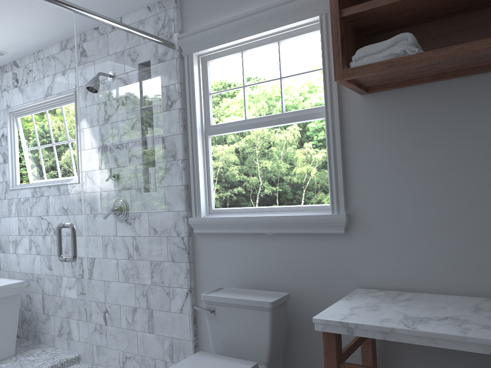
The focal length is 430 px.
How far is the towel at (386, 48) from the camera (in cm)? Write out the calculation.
Endpoints: (349, 64), (421, 48)
True span: about 31.5 cm
Apparent span = sqrt((421 - 349)^2 + (64 - 48)^2) = 74 px
Depth = focal length * true span / apparent span = 430 * 31.5 / 74 = 183.0 cm
